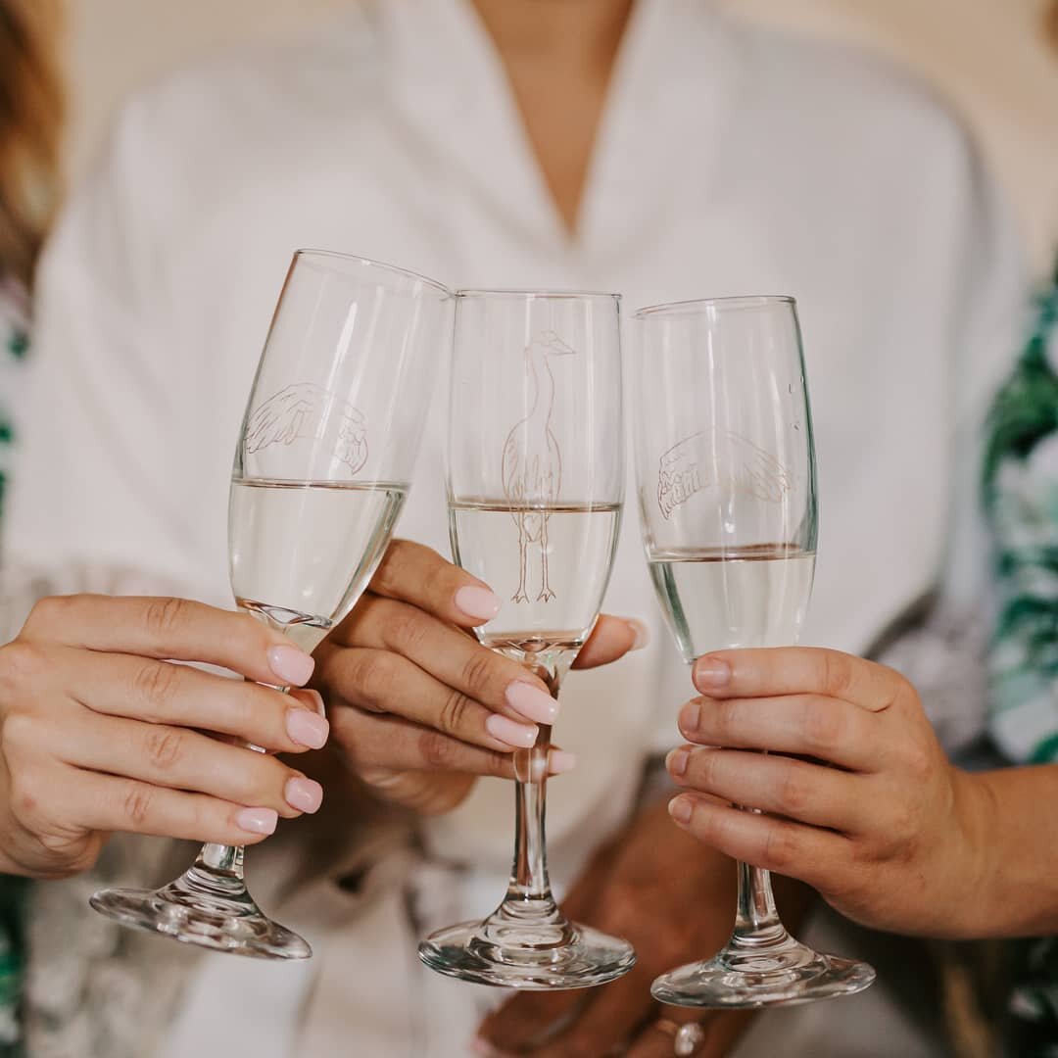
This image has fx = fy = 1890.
A ruler laid along the champagne flute at (308, 515) would read about 21 cm.
The breadth of the glass stem at (533, 810) is about 1 cm.
The span of the glass stem at (533, 810) along its longest direction is 8 cm.
